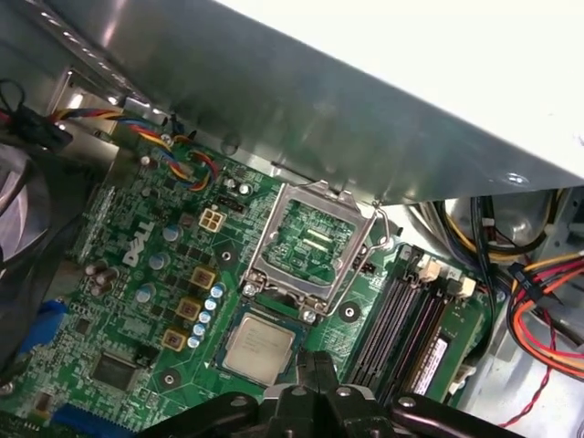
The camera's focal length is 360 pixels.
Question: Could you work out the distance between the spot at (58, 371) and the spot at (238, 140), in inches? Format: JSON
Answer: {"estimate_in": 6.3}

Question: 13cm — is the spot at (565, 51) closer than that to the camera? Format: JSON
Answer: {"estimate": true}

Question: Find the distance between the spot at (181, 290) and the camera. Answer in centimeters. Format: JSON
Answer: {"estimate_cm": 20.0}

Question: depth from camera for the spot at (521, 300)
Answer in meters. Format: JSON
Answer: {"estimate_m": 0.174}

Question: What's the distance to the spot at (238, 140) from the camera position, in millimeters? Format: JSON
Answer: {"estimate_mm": 186}

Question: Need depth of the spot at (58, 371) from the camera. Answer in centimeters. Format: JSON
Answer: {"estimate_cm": 19.7}

